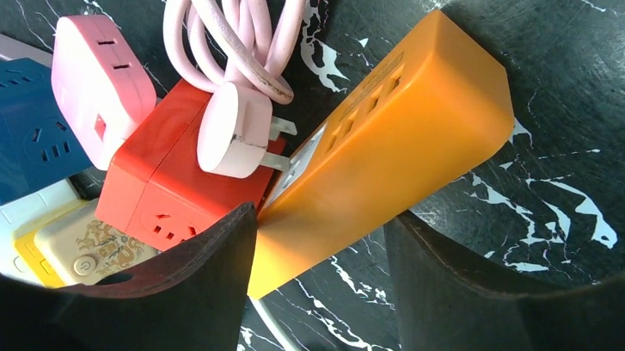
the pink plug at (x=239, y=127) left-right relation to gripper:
Left
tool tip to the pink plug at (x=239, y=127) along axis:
1.6 cm
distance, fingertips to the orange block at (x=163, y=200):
6.3 cm
